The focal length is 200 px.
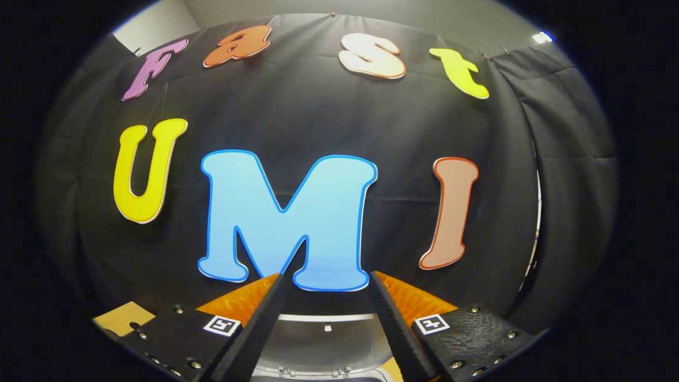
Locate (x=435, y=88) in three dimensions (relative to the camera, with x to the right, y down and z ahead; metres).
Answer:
(0.268, -0.316, 0.412)

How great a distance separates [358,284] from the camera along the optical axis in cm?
33.8

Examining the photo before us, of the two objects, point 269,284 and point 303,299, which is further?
point 303,299

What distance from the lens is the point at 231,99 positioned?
34.3 cm

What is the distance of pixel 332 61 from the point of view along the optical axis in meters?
0.386

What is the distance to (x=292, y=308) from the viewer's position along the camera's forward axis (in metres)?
0.330

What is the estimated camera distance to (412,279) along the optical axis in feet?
1.262

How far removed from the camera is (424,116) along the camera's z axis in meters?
0.395

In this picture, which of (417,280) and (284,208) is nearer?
(284,208)

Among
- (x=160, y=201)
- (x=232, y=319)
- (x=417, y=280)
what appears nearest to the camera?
(x=232, y=319)

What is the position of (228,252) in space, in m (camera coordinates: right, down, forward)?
(-0.209, 0.134, 0.307)

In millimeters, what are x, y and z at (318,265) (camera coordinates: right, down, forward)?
(-37, 154, 327)

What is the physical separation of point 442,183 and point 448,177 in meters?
0.025

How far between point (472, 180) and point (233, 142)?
1.823 ft

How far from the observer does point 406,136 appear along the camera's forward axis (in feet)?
1.251

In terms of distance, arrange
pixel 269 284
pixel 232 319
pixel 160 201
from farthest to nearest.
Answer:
pixel 160 201, pixel 269 284, pixel 232 319

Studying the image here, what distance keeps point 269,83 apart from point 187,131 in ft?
0.749

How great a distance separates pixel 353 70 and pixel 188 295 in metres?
0.757

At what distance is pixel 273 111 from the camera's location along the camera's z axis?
351mm

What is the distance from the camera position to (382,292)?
0.111 metres

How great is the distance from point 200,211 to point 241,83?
0.348 metres

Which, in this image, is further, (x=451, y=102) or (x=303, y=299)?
(x=451, y=102)

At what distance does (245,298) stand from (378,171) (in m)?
0.323
